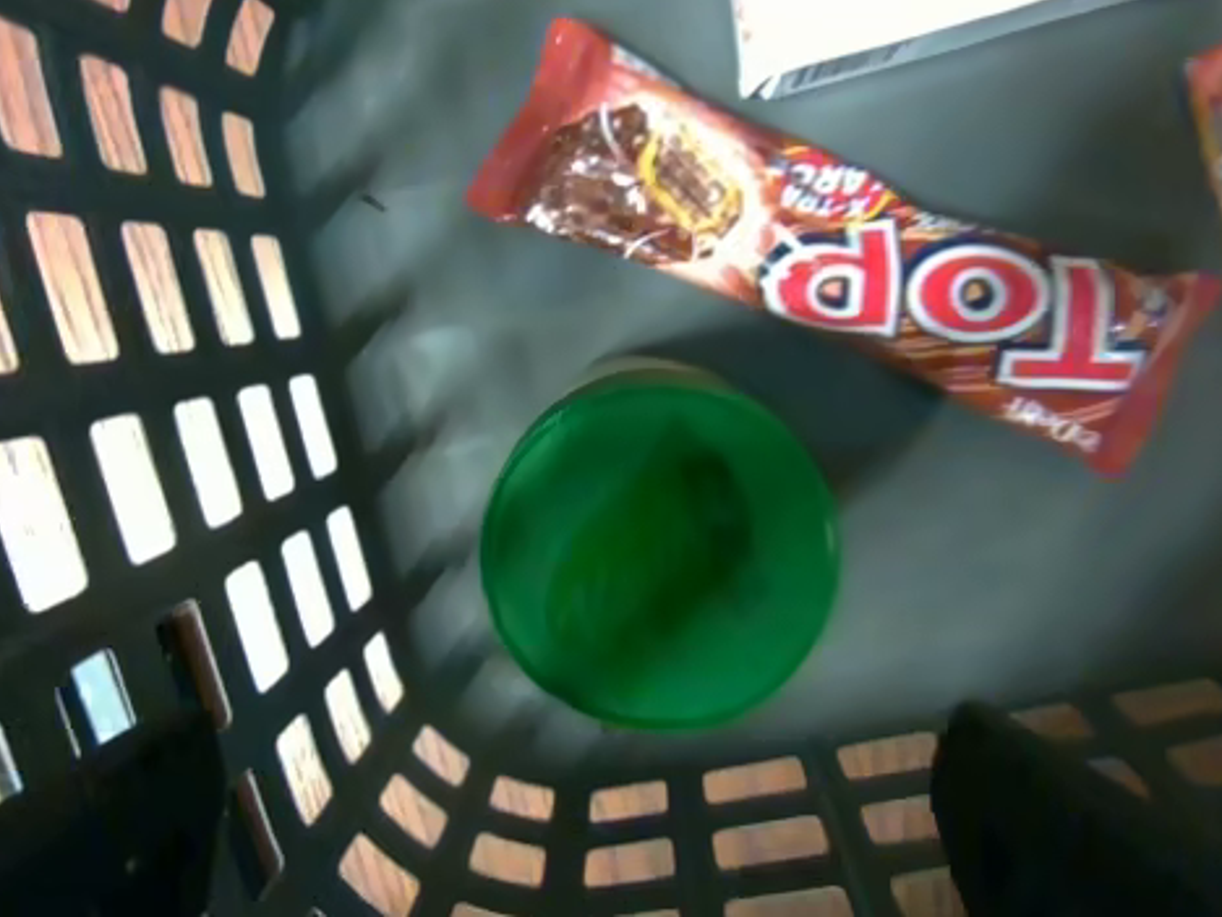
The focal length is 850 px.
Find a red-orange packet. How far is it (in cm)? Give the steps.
Location: (627, 171)
Edge pixels: (524, 112), (1170, 380)
Size in the image = √((1170 − 524)² + (380 − 112)²) = 699 px
True size ≈ 17.8 cm
Distance = focal length × true size ÷ size in the image = 850 × 17.8 ÷ 699 = 21.6 cm
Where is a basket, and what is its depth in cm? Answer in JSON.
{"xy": [63, 474], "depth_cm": 13.7}
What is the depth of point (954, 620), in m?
0.240
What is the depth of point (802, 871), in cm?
19.7
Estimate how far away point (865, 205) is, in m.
0.213
